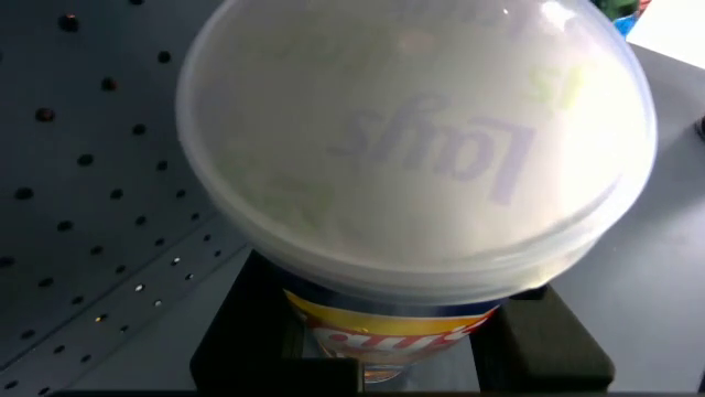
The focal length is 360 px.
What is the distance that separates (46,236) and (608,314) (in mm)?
334

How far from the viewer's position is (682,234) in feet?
0.90

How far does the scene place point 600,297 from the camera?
0.809ft

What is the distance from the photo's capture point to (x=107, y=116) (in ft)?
0.55

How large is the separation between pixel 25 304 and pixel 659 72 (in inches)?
23.28

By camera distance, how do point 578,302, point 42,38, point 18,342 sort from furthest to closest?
point 578,302 → point 18,342 → point 42,38

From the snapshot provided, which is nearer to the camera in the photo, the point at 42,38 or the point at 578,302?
the point at 42,38

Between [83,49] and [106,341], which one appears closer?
[83,49]

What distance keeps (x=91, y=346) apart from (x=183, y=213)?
0.10m

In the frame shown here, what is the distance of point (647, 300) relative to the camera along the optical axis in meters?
0.24

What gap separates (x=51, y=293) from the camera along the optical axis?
18.8 centimetres

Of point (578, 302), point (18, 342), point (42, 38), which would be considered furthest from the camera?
point (578, 302)

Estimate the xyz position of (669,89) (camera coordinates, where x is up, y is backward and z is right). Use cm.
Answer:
(12.6, -38.1, 33.8)

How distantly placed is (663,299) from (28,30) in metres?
0.38

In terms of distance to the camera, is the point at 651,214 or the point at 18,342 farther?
the point at 651,214

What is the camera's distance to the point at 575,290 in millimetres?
250

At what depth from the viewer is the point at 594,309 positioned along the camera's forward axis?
24.1 cm

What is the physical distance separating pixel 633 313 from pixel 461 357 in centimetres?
12.4

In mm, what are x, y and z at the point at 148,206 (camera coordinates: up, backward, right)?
(0, -206, -121)

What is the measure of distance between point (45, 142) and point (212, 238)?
0.12 meters

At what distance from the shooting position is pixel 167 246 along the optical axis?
9.04 inches

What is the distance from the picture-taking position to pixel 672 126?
350mm

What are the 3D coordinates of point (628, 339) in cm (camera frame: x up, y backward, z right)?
(-8.5, -22.9, 17.6)
